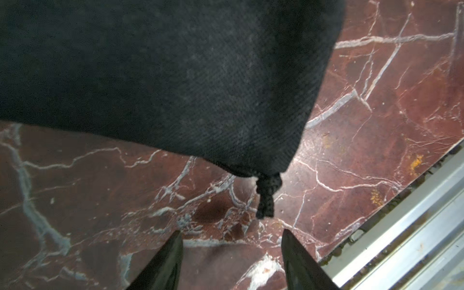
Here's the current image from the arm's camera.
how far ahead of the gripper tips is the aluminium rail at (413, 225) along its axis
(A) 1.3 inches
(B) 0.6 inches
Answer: A
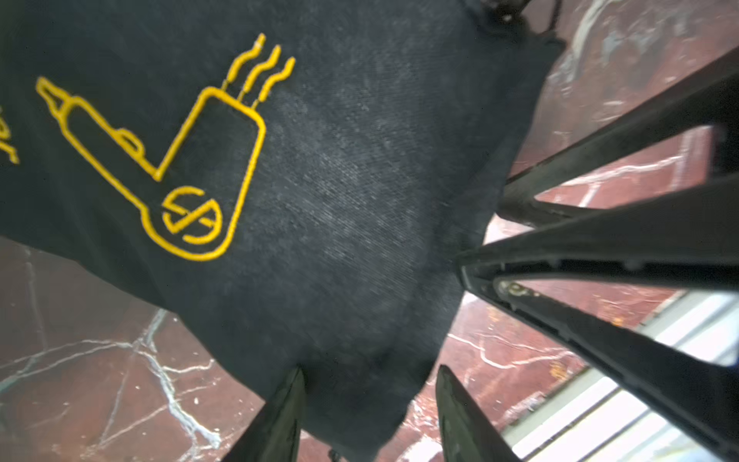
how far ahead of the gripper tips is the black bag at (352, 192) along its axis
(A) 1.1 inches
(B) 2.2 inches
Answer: A
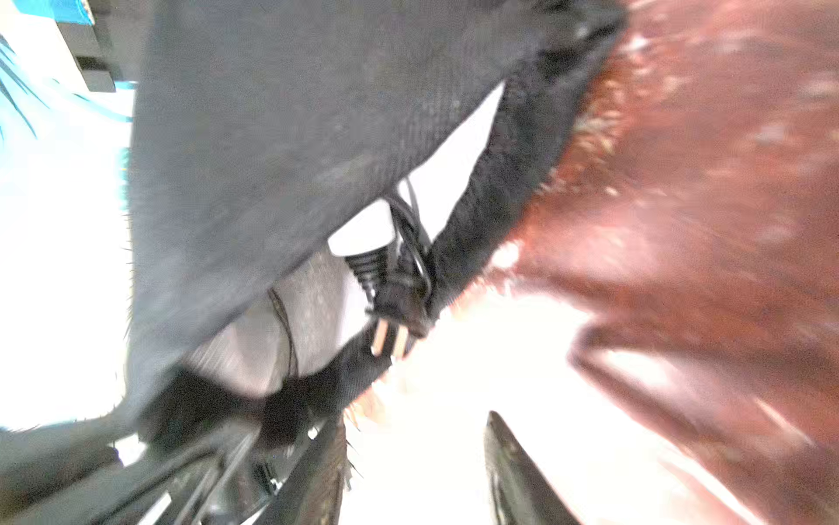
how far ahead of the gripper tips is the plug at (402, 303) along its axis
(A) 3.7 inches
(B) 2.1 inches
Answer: B
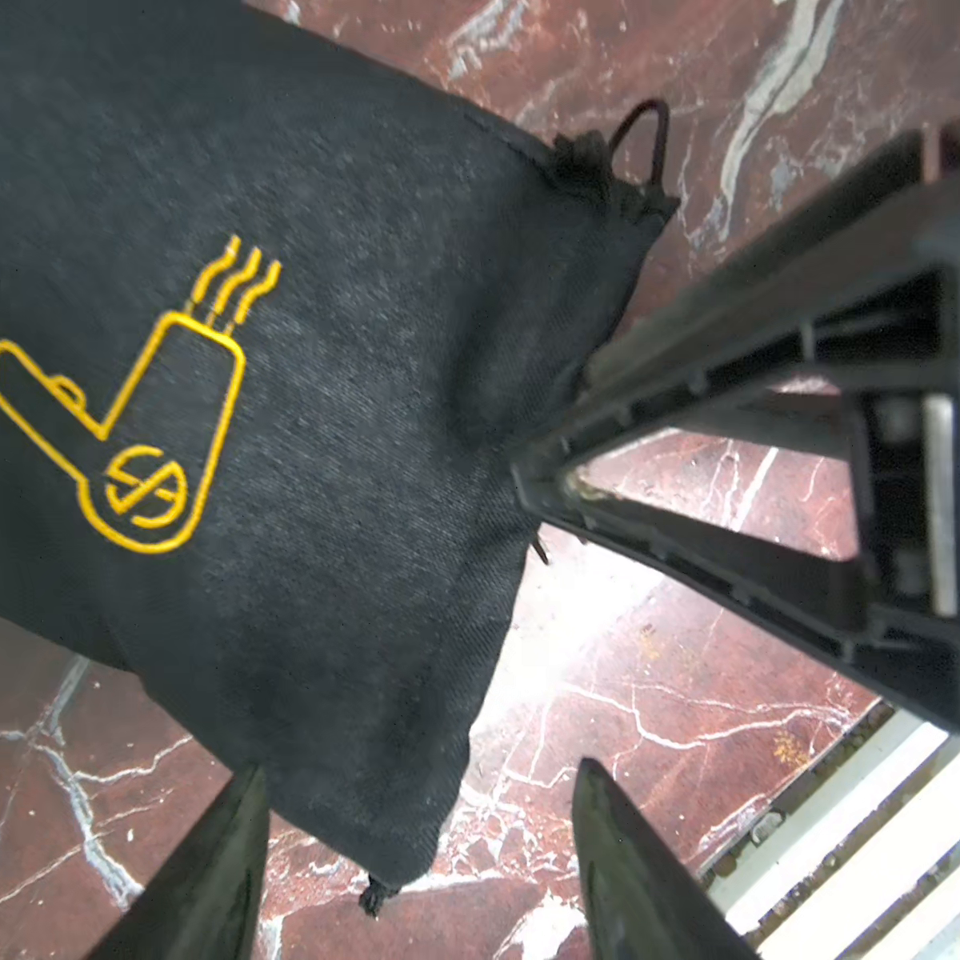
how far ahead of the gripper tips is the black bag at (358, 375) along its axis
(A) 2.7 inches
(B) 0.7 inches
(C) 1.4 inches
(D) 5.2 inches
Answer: A
